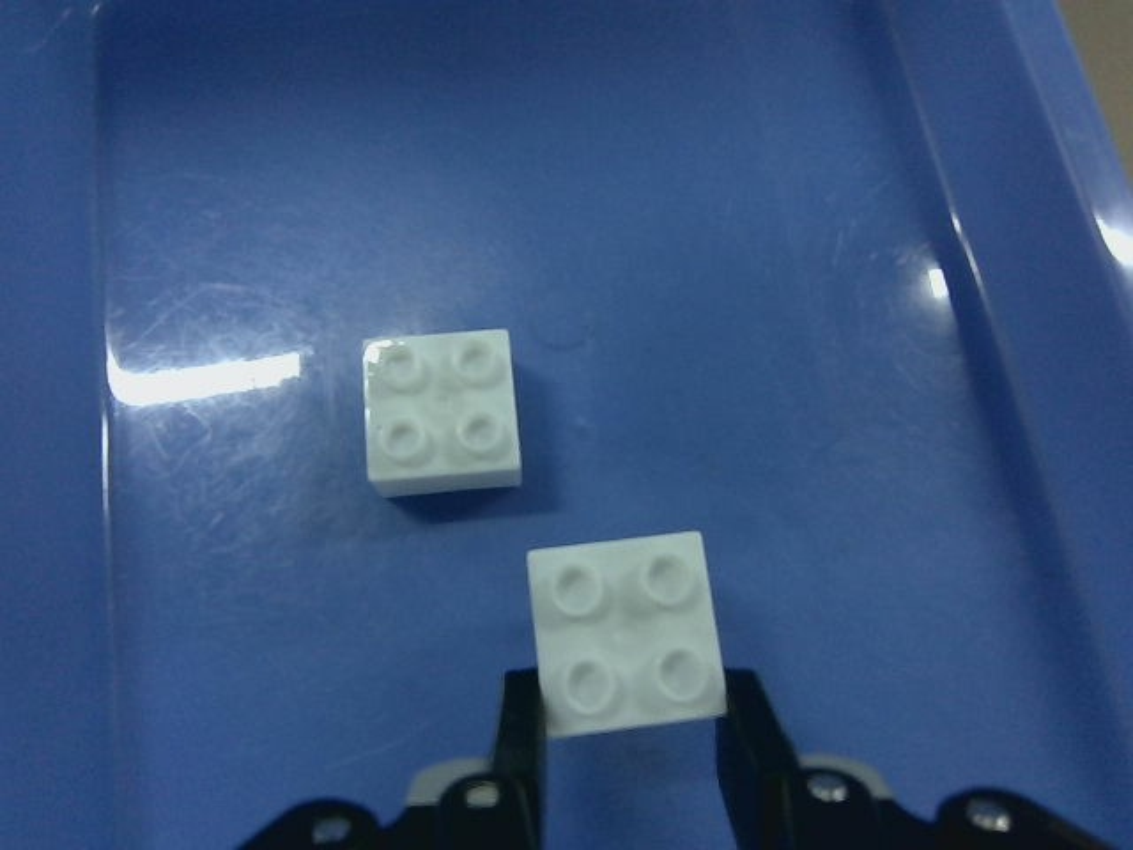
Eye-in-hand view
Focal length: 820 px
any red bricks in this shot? No, there aren't any red bricks.
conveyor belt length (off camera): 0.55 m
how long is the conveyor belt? The conveyor belt is 0.55 m long.
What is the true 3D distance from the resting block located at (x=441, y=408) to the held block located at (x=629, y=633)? Roughly 2.4 inches in a straight line.
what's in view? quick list two white 2x2 toy bricks, blue tray, black gripper fingers
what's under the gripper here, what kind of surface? It's a shiny, scuffed blue tray with raised edges.
